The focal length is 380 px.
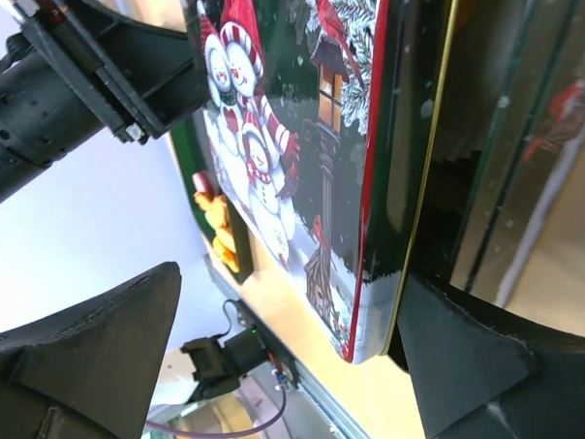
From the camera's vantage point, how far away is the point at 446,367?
93 mm

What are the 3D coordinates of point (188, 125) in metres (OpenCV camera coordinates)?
(-0.122, -0.110, 0.450)

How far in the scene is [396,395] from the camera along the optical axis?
0.947 ft

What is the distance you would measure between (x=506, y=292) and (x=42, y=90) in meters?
0.255

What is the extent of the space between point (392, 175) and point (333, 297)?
2.41 inches

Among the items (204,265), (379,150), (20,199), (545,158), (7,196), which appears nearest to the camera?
(379,150)

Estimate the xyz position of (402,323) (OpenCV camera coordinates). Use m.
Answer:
(0.039, 0.036, 0.133)

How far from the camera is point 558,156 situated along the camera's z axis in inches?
4.47

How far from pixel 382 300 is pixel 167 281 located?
0.243ft

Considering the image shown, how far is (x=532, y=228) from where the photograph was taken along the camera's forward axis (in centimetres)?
13.5

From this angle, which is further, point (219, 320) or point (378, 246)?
point (219, 320)

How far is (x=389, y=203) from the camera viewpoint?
0.100 meters

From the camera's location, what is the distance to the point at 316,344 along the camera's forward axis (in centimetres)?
39.5

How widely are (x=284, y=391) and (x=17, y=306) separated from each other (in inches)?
20.04

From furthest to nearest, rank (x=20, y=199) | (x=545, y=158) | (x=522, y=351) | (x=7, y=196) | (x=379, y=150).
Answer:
1. (x=20, y=199)
2. (x=7, y=196)
3. (x=545, y=158)
4. (x=379, y=150)
5. (x=522, y=351)

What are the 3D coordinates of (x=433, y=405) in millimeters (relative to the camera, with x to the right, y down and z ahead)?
(39, 51, 103)

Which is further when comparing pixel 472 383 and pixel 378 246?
pixel 378 246

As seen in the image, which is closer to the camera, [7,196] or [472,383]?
[472,383]

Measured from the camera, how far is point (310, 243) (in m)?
0.145

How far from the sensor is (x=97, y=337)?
0.291 ft

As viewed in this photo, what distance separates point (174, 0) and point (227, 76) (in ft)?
0.734

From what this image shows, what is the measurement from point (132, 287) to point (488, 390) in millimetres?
95

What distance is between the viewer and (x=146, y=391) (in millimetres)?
117
